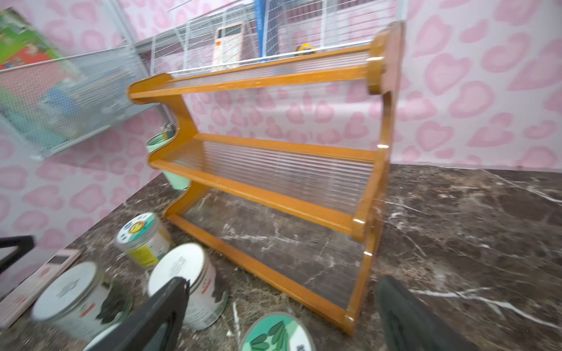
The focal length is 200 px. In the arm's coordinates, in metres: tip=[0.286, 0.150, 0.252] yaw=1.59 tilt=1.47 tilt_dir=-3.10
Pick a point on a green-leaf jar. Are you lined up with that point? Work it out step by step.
Green-leaf jar: at (277, 334)
Spot straight below the gripper: below the picture
Error right in the picture ≈ -0.038 m
Error up in the picture ≈ 0.041 m
Picture right, in the arm's axes = (cos(yaw), sin(yaw)) = (cos(1.59), sin(1.59)) = (-0.019, 1.000)
Picture up, in the arm's axes = (-sin(yaw), cos(yaw)) = (-1.000, -0.019)
Move = error right × picture right + error up × picture up = -0.038 × (-0.019, 1.000) + 0.041 × (-1.000, -0.019) = (-0.040, -0.039) m
Goal = tip + move = (0.286, 0.150) + (-0.040, -0.039) = (0.246, 0.111) m
Distance to move = √((-0.040)² + (-0.039)²) = 0.056 m
Lined up (within 0.02 m)? 0.056 ≥ 0.02, so no
